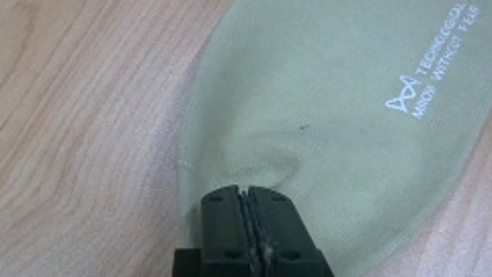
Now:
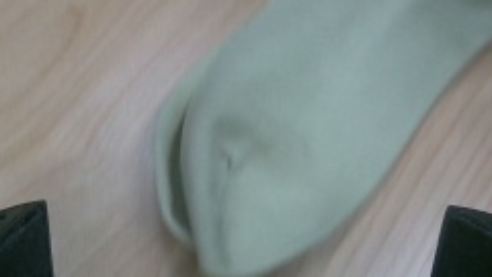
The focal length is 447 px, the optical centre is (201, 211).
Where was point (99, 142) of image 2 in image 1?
[75, 175]
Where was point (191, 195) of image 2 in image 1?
hidden
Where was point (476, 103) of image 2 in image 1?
out of view
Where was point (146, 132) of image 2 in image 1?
[135, 153]
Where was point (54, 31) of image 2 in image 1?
[2, 37]
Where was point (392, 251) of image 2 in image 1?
[488, 275]
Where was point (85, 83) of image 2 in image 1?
[48, 98]
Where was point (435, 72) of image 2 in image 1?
out of view
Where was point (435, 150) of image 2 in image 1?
out of view
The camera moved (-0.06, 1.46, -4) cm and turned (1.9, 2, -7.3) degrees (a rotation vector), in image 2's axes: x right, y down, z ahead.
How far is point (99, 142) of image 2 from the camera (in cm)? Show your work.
Same point in image 1: (75, 175)
Lens distortion: small
Without the rotation = (75, 175) rotated by (-1.9, -2, 7.3) degrees = (63, 173)
Parallax in x = 63 − 99 = -36 px
Pixels from centre = 63 − 201 = -138 px
Depth = (focal length × move right − pixels from centre × move ahead) ÷ parallax = (447 × (-0.06) − (-138) × (-4)) ÷ (-36) = (-26.82 − 552) ÷ (-36) = -578.82 ÷ (-36) = 16.1 cm
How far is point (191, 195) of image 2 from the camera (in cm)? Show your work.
Same point in image 1: hidden, so can't triangulate
Estimated depth ≈ 15.4 cm
